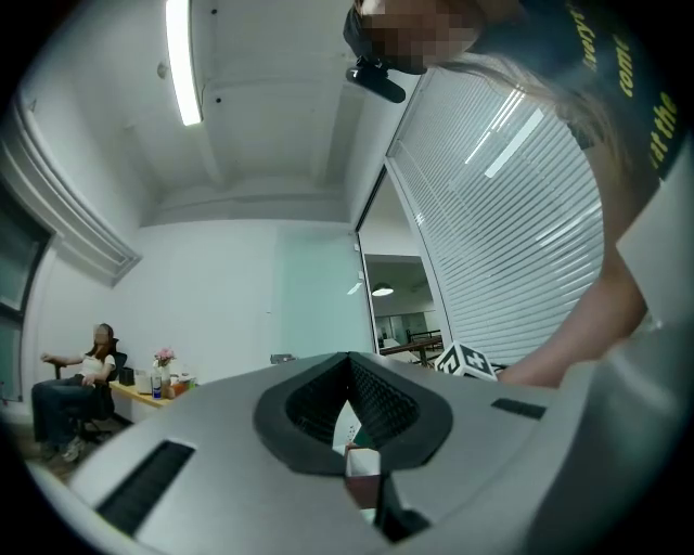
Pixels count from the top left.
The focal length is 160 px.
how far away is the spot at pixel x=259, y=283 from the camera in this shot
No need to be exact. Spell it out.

one hundred forty-six centimetres

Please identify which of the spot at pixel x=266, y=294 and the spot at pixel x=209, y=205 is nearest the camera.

the spot at pixel x=266, y=294

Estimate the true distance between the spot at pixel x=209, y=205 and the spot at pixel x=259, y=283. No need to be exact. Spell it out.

one hundred fifty-one centimetres

